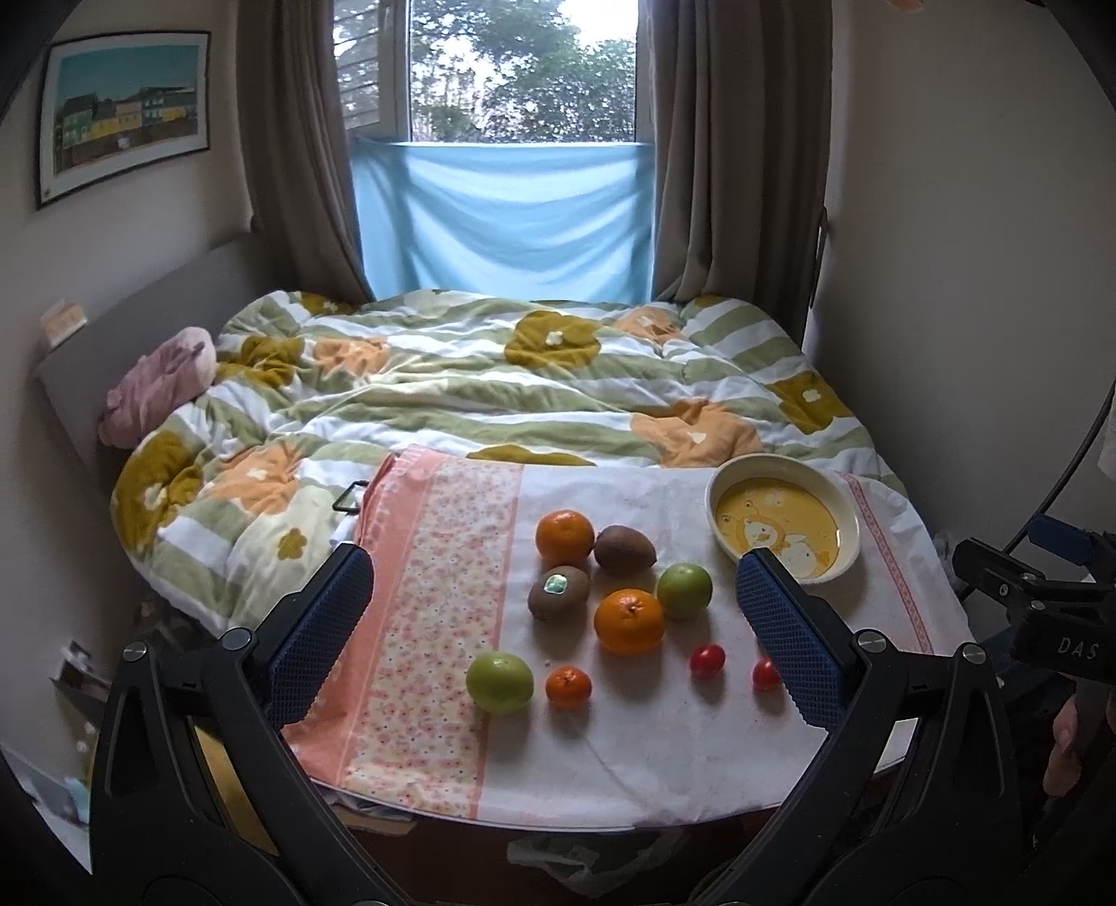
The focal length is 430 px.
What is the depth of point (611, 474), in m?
0.525
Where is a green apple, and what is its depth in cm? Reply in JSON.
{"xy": [497, 677], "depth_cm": 27.5}
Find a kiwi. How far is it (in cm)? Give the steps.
Location: (621, 548)
Endpoints: (593, 550), (655, 550)
Size in the image = 655 - 593 = 62 px
True size ≈ 5.9 cm
Depth = focal length · true size / size in the image = 430 · 5.9 / 62 = 40.9 cm
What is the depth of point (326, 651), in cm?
7.6
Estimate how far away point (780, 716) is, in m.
0.266
